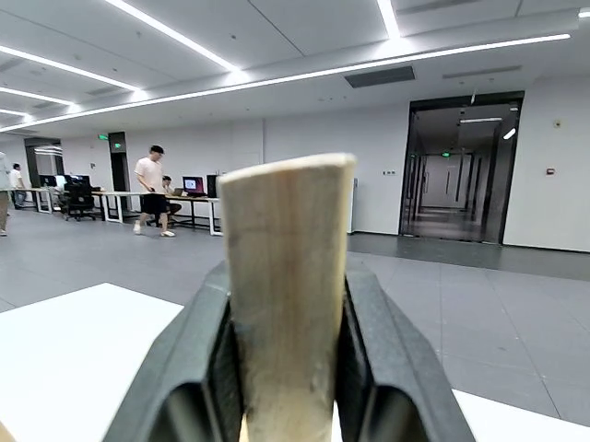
As far as I can tell, pixel [326, 395] is 69 mm from the camera.
Pixel [73, 392] and pixel [94, 331] are 180 mm apart.
Of pixel [94, 331] and pixel [310, 377], the one farther from the camera is pixel [94, 331].
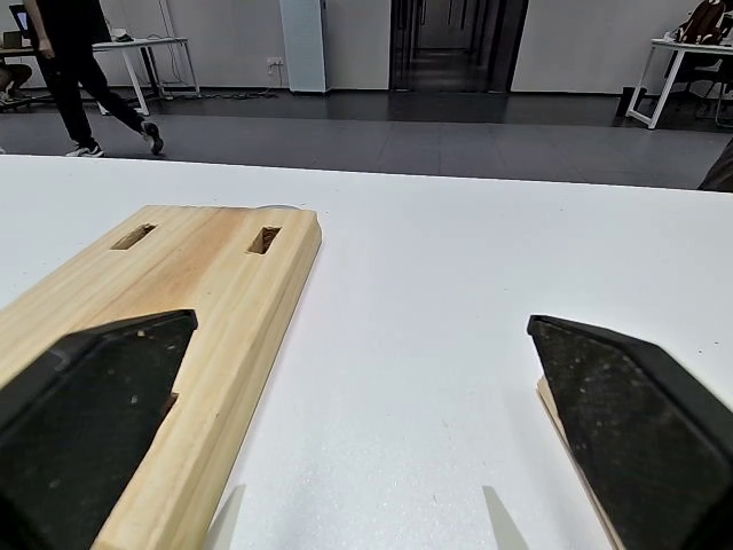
As far as I can tell, pixel [631, 279] is 242 mm from the camera.
Pixel [253, 527] and pixel [489, 244] are 244 mm apart.
Of pixel [489, 244] and pixel [253, 527], the one farther from the camera is pixel [489, 244].
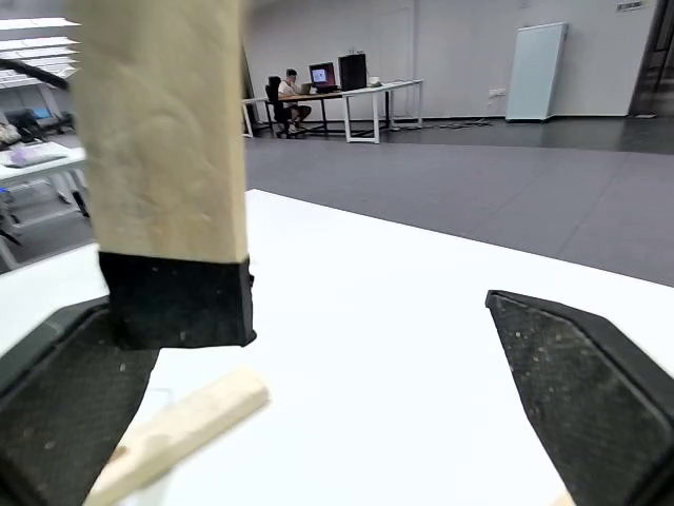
As far as I can tell, pixel [300, 415] is 241 mm from the camera.
Pixel [150, 114] and pixel [302, 357] are 258 mm apart.
Of pixel [273, 361] and pixel [141, 460], the one farther from the camera is pixel [273, 361].
